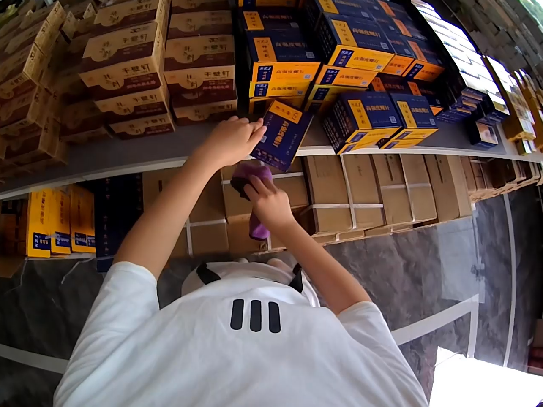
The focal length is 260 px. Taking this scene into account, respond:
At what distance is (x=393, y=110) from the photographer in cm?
50.3

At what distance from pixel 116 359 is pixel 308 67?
53.3cm

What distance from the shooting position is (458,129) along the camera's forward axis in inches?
28.75

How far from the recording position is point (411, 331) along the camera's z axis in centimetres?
169.0

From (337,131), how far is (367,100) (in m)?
0.10

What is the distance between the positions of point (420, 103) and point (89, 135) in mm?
789

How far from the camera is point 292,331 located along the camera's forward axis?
0.28 m

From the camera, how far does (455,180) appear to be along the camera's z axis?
0.99 metres

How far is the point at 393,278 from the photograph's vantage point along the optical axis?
1660mm

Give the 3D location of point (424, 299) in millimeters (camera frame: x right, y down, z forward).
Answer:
(1270, 746, 1734)

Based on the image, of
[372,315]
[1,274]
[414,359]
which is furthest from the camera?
[414,359]

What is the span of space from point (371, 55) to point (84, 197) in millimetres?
1536

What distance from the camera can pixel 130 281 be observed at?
30.8 centimetres

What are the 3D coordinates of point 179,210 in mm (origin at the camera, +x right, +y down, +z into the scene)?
(-144, 10, 390)

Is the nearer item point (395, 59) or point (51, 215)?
point (395, 59)

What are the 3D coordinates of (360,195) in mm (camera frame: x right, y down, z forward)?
(317, -29, 880)

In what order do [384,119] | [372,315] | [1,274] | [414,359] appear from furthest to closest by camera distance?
[414,359], [1,274], [384,119], [372,315]

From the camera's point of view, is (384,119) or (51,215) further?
(51,215)

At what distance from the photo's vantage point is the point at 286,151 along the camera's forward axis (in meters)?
0.50

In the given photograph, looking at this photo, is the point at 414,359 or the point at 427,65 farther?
the point at 414,359

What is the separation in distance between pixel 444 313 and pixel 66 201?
113.54 inches

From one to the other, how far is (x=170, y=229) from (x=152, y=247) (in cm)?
4.0

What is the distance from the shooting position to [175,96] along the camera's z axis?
0.47m
